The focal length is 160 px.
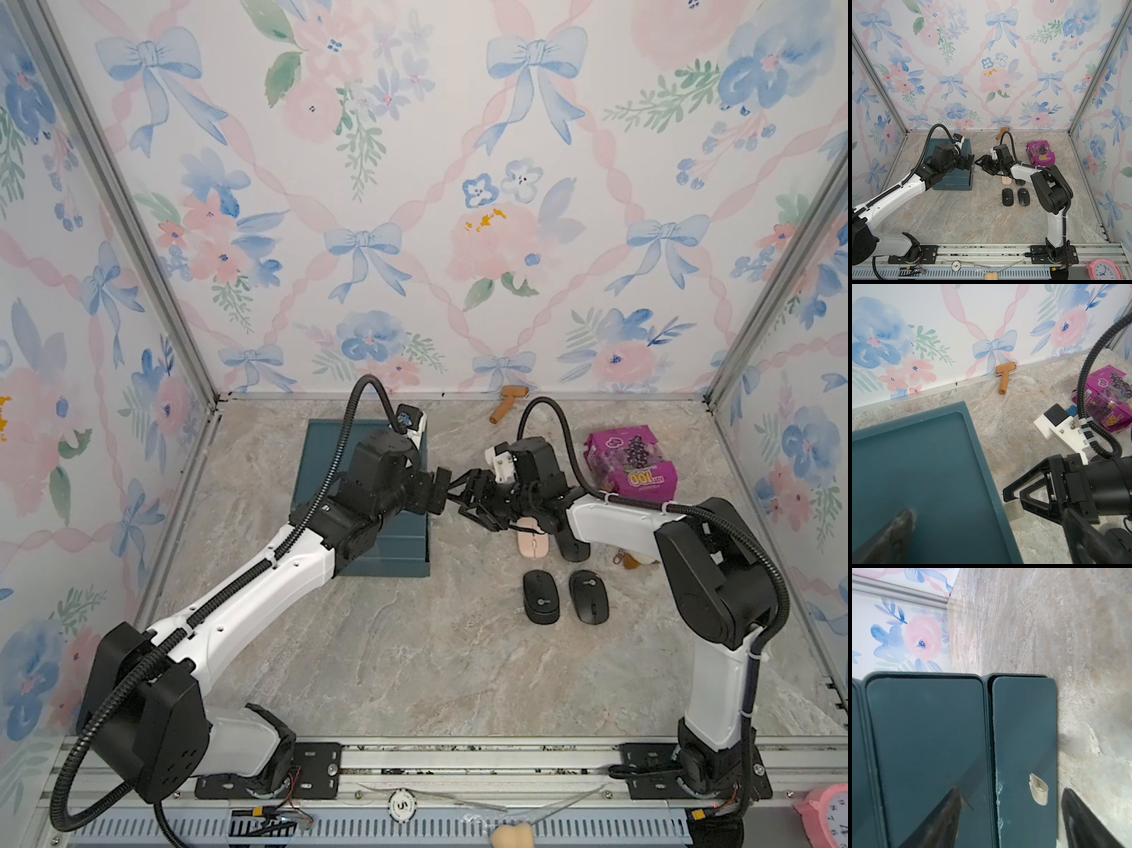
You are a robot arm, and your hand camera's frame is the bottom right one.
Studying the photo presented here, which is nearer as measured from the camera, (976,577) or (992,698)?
(992,698)

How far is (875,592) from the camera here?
0.53 metres

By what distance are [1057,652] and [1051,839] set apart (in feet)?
0.62

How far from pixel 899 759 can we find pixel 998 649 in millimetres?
209

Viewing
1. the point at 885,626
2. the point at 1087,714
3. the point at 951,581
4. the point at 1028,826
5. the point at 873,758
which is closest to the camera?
the point at 873,758

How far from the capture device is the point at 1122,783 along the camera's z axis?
107mm

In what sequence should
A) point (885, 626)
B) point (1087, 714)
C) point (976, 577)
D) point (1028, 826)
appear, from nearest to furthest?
1. point (1087, 714)
2. point (1028, 826)
3. point (976, 577)
4. point (885, 626)

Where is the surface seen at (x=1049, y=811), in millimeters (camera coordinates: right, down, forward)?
(61, 104, 161)

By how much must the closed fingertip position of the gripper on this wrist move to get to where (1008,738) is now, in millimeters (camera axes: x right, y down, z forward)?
(0, -26, 40)

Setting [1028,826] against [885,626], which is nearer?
[1028,826]

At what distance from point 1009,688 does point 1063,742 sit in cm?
8.1

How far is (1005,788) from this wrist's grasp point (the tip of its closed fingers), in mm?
45

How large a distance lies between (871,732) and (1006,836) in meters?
0.13

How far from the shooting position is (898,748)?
108 mm

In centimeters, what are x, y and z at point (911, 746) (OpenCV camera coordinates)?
(-5.1, 2.3, 11.1)

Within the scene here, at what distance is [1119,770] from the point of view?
108mm

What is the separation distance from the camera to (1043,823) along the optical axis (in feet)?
0.52

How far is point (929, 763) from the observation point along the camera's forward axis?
0.12 meters

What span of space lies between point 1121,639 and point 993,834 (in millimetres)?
181

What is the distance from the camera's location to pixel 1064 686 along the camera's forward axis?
0.15 metres

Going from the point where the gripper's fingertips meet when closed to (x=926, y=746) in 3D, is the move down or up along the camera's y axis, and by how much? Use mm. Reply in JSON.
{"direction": "up", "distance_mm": 26}

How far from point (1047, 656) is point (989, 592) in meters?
0.18

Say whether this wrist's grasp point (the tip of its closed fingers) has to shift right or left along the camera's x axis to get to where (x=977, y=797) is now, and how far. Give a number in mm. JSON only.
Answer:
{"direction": "left", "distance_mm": 26}

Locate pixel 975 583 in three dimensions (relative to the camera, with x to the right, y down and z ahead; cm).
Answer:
(-3.1, -23.2, 32.4)

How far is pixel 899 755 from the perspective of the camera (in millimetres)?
109

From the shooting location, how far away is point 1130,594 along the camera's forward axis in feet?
0.31
